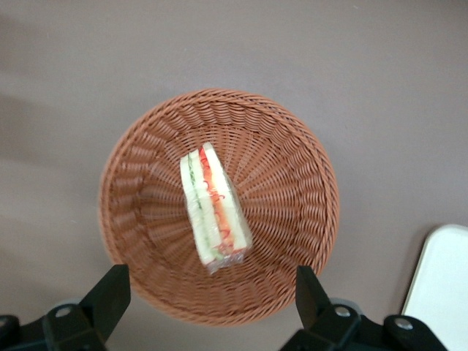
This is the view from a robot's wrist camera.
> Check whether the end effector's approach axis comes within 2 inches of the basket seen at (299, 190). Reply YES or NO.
NO
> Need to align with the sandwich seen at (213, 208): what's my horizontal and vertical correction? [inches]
0.4 inches left, then 0.1 inches up
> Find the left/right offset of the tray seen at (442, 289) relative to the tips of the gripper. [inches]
12.2 inches right
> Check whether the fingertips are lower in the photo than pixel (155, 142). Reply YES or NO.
YES
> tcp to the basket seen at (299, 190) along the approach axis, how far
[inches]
about 8.9 inches
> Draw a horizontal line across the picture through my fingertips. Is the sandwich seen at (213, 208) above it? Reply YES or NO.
YES
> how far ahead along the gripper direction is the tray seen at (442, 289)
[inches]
about 8.7 inches
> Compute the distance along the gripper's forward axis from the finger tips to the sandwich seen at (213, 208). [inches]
about 5.1 inches
